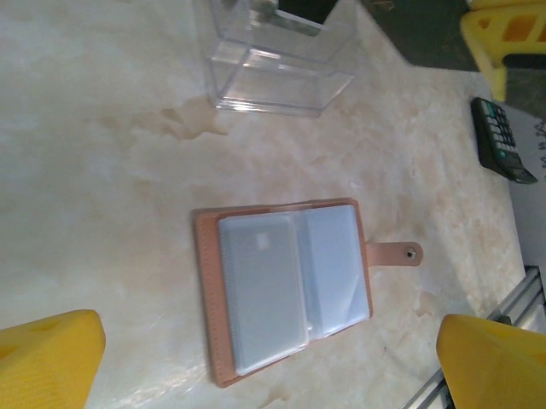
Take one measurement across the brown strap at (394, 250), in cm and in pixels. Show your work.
Actual size ≈ 2.0 cm
Edges: (394, 242), (394, 265)
Size in pixels = 265 - 242 = 23 px
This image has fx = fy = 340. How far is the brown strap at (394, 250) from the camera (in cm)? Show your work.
Depth = focal length * actual size / size in pixels = 340 * 2.0 / 23 = 29.6 cm
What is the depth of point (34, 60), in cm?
16.2
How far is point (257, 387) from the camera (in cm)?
21.7
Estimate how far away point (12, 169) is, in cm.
15.1
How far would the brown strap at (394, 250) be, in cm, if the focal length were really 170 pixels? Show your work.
Depth = focal length * actual size / size in pixels = 170 * 2.0 / 23 = 14.8 cm
